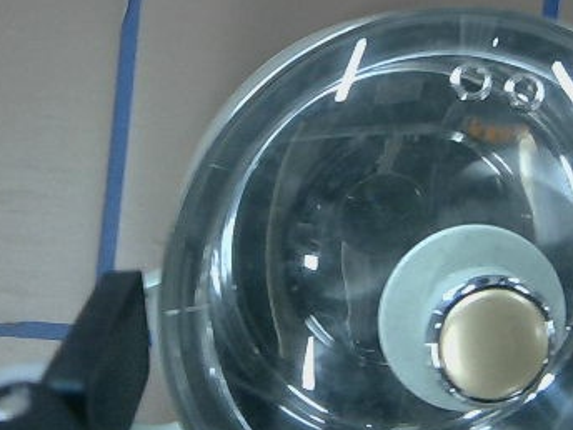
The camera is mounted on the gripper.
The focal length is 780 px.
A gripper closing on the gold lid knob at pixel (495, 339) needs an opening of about 0.039 meters.
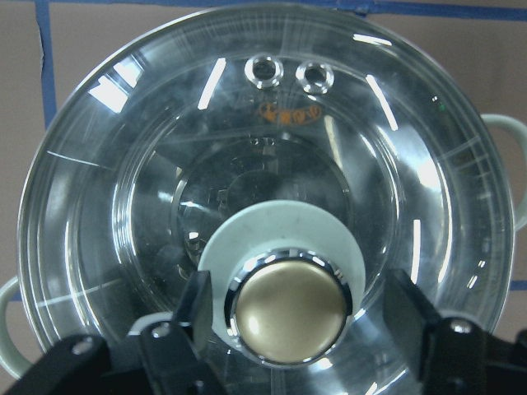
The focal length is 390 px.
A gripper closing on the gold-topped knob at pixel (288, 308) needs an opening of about 0.038 meters.
